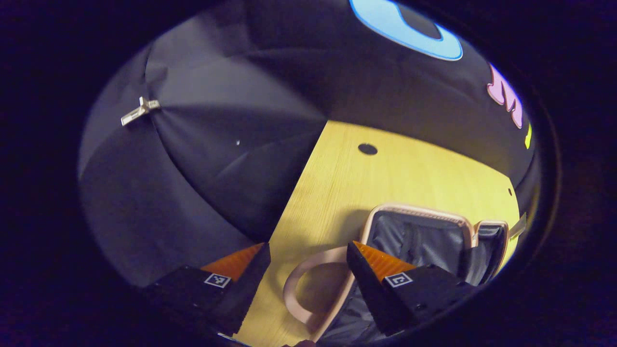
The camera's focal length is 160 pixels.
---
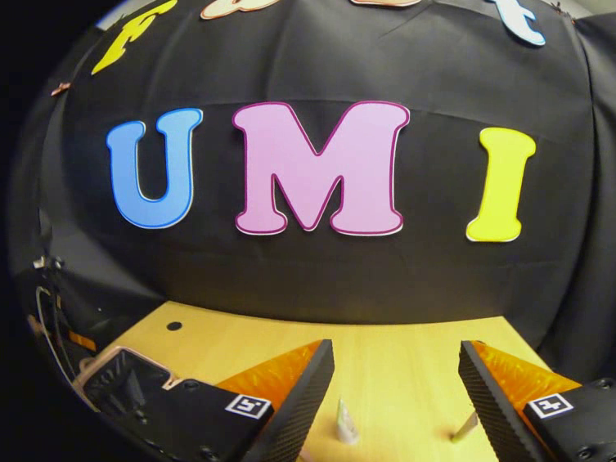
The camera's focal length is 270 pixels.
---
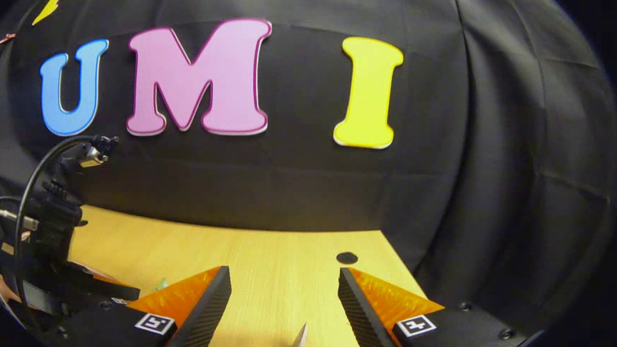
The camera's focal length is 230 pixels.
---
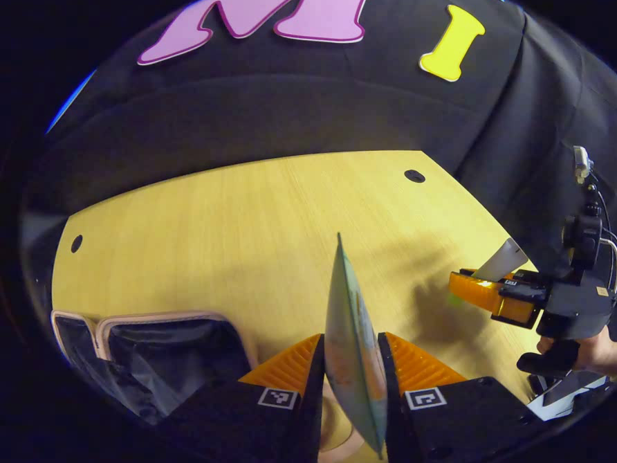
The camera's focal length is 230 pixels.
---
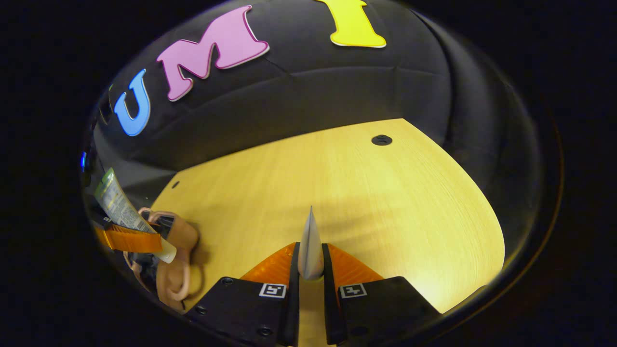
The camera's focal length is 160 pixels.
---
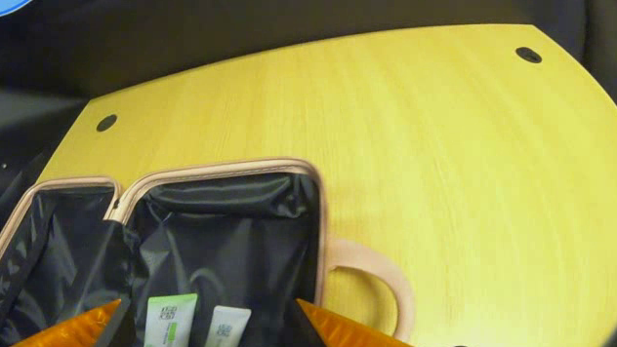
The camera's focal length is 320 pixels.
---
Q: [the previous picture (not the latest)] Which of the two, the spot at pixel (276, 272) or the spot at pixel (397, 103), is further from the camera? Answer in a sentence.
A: The spot at pixel (397, 103) is further away.
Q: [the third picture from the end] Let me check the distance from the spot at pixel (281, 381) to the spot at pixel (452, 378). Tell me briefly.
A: About 7.7 cm.
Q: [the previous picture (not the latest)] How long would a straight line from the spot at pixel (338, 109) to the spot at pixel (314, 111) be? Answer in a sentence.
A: It comes to 6.9 cm.
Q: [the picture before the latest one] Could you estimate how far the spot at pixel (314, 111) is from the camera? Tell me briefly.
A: Looks like 39.8 cm.
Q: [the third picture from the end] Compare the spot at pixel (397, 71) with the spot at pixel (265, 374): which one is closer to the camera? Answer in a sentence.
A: The spot at pixel (265, 374) is closer.
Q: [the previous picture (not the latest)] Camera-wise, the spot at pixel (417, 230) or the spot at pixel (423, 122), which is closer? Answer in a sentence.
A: The spot at pixel (417, 230) is nearer.
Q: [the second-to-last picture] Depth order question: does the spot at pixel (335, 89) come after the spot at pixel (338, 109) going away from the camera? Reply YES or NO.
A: NO.
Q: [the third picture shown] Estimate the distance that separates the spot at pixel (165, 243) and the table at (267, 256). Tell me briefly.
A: Just about 28.2 cm.
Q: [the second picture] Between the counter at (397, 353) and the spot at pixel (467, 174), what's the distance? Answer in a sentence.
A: The distance is about 48.5 cm.
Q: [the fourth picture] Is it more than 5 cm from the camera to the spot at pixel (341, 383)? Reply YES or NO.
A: YES.
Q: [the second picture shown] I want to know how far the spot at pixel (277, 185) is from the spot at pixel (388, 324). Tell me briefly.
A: 47.6 cm or so.
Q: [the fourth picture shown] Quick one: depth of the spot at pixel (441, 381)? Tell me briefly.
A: Looks like 6.1 cm.
